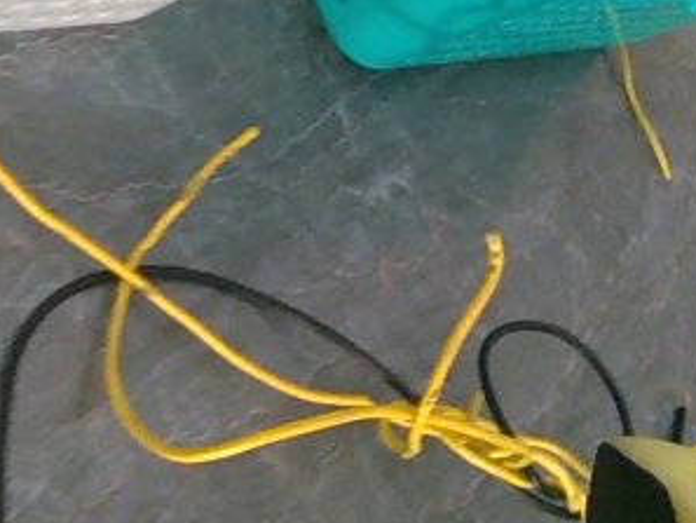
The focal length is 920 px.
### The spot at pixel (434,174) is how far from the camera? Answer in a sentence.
The distance from the camera to the spot at pixel (434,174) is 335 mm.

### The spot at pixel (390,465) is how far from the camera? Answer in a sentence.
The distance from the camera to the spot at pixel (390,465) is 276 mm.

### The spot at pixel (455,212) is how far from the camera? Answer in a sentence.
The distance from the camera to the spot at pixel (455,212) is 335 mm.

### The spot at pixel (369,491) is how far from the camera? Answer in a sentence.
The distance from the camera to the spot at pixel (369,491) is 269 mm.

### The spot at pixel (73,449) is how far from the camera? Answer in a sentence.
The distance from the camera to the spot at pixel (73,449) is 219 mm.

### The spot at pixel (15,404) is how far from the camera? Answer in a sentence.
The distance from the camera to the spot at pixel (15,404) is 213 mm.

